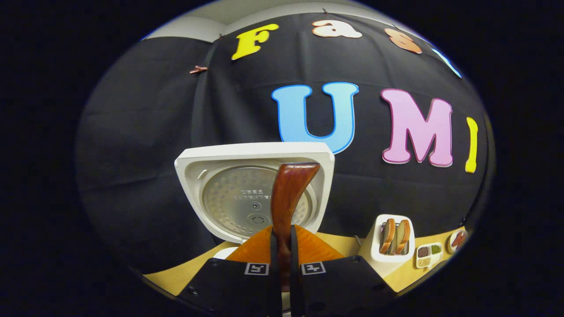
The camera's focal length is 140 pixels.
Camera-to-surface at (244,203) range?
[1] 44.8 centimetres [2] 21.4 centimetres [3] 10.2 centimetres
2
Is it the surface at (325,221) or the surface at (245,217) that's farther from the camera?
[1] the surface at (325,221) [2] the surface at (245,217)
1
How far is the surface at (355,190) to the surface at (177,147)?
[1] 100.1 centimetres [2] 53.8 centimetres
1
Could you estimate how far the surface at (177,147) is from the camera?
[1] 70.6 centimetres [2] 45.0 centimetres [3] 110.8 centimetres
1
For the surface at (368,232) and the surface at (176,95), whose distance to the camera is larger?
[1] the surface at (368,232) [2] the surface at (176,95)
2
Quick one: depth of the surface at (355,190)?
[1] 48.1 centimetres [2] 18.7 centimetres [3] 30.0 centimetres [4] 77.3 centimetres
1
